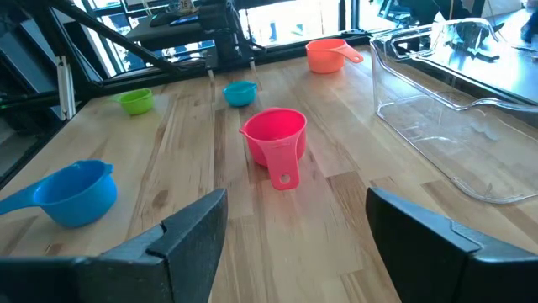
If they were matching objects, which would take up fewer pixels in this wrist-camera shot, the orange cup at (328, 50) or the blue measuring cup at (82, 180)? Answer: The orange cup.
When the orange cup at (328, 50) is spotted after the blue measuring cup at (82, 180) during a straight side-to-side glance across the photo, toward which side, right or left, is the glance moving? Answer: Right.
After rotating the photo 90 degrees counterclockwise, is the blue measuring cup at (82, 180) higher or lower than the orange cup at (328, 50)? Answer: Lower.
